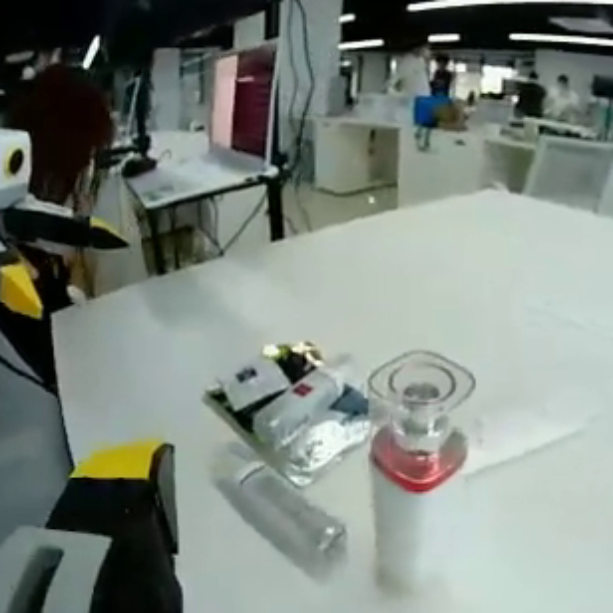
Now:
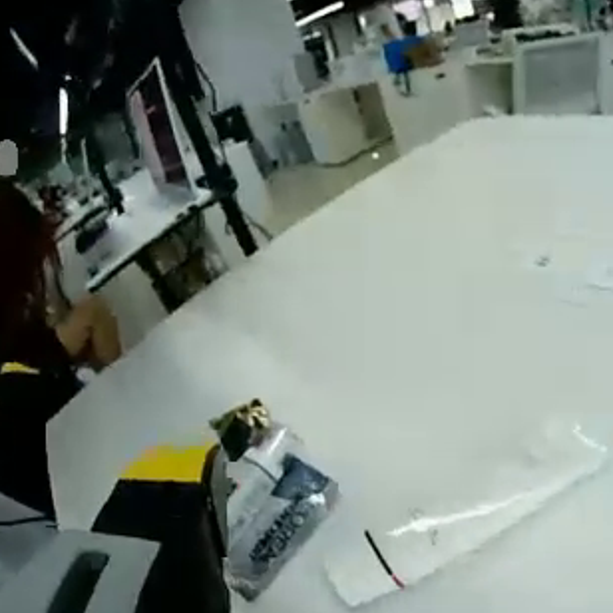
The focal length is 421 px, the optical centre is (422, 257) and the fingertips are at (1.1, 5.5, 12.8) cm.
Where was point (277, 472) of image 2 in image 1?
[339, 391]
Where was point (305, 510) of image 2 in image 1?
[358, 425]
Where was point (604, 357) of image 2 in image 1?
[587, 373]
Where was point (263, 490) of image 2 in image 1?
[327, 401]
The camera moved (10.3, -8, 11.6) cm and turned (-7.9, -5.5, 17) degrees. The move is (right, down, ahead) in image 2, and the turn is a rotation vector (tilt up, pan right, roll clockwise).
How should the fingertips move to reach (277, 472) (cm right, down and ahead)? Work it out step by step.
Same point in image 1: (339, 391)
Lens distortion: too large to triangulate
Depth ≈ 27.7 cm
Right of the camera ≈ -11.0 cm
Down from the camera ≈ 16.4 cm
From the fingertips = (right, down, depth) - fingertips = (-11.0, 16.4, 27.7) - (1.1, 5.5, 12.8) = (-12.1, 10.9, 14.9) cm
If I closed now, would that point be between the fingertips? no
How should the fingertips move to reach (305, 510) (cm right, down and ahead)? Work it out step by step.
Same point in image 1: (358, 425)
Lens distortion: too large to triangulate
Depth ≈ 25.6 cm
Right of the camera ≈ -8.4 cm
Down from the camera ≈ 18.3 cm
From the fingertips = (right, down, depth) - fingertips = (-8.4, 18.3, 25.6) - (1.1, 5.5, 12.8) = (-9.5, 12.8, 12.8) cm
If I closed now, would that point be between the fingertips? no
